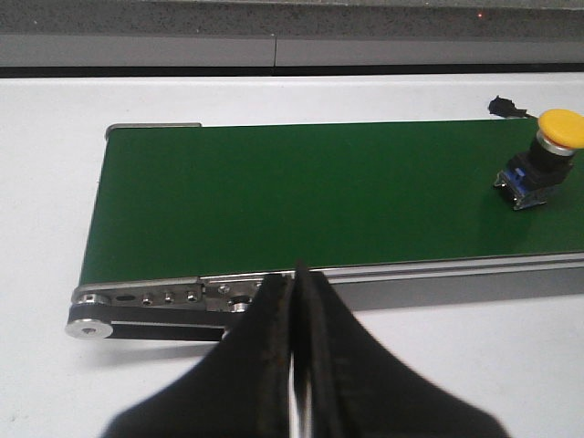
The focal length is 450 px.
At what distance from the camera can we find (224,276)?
0.299 meters

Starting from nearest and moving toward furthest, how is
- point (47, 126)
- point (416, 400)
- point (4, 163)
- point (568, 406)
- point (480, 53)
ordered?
point (416, 400)
point (568, 406)
point (4, 163)
point (47, 126)
point (480, 53)

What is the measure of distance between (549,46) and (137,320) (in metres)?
0.596

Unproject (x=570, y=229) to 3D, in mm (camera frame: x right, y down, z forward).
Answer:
(213, 24, 346)

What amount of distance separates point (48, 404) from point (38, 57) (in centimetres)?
38.1

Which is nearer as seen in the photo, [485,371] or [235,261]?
[235,261]

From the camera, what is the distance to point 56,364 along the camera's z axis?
1.050ft

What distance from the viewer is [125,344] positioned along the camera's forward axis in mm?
333

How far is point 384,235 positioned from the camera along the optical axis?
1.086 ft

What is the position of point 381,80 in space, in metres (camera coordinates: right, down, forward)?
(0.113, -0.150, 0.570)

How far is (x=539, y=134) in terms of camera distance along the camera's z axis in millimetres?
325

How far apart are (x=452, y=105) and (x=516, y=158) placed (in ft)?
0.731

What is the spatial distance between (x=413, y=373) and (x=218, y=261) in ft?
0.805

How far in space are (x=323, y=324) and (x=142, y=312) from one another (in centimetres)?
22.6

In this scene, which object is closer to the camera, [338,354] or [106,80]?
[338,354]

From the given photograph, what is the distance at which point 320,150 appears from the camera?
0.385 meters

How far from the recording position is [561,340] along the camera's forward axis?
36.1 cm

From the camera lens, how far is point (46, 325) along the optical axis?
337 mm

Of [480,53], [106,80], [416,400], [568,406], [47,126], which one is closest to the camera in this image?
[416,400]

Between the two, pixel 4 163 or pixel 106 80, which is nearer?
pixel 4 163

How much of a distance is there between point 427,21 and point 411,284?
317 millimetres

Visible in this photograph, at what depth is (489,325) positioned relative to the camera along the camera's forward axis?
1.198 ft

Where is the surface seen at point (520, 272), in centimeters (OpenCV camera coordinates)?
(17.2, 5.6, 34.1)
